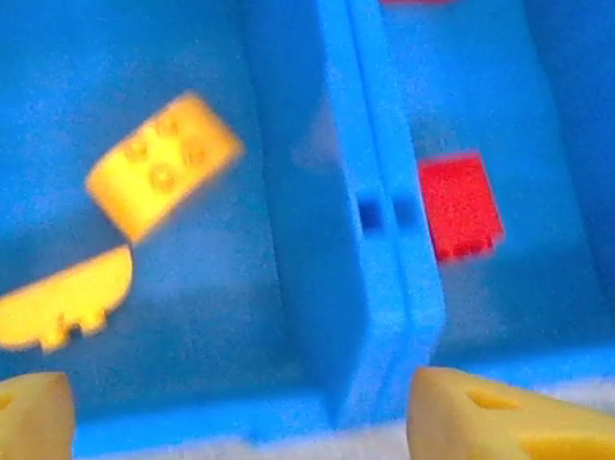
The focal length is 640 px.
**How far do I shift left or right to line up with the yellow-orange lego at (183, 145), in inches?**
left by 0.9 inches

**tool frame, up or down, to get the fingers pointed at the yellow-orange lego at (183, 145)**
down

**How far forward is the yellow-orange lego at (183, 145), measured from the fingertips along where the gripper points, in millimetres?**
167 millimetres

